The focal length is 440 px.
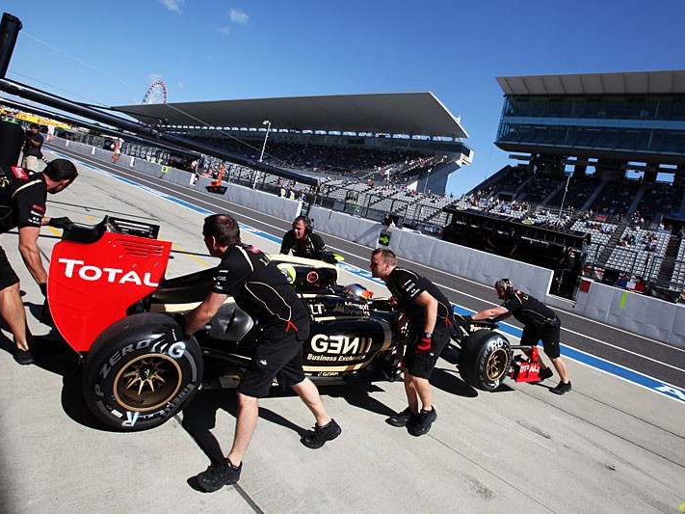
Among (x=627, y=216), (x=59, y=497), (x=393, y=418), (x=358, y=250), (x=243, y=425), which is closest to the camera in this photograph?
(x=59, y=497)

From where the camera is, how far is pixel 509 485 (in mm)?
3337

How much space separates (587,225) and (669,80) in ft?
51.7

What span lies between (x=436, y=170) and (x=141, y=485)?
47.7 meters

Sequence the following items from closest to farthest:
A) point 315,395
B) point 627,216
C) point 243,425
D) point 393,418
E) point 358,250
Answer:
point 243,425, point 315,395, point 393,418, point 358,250, point 627,216

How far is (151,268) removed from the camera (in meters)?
3.24

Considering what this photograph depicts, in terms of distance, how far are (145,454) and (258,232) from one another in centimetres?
1381

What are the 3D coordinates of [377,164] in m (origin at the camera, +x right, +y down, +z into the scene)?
(3.90, -10.50, 50.09)

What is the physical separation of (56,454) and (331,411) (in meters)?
2.13

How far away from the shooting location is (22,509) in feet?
6.97

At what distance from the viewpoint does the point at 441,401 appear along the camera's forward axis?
469cm

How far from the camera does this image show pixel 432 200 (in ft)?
113

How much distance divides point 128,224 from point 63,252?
584 mm

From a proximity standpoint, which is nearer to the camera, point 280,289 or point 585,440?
point 280,289

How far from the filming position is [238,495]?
2581 mm

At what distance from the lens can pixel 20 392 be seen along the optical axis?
303 centimetres

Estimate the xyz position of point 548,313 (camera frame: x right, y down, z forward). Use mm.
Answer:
(2633, 727, 5721)

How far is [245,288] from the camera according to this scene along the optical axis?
9.17ft

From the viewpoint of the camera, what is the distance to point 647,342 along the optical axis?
37.4 feet

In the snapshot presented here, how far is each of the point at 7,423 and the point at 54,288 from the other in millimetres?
885

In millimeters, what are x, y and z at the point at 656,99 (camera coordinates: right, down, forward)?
(25156, -12600, 36145)

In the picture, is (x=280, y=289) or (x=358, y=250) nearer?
(x=280, y=289)
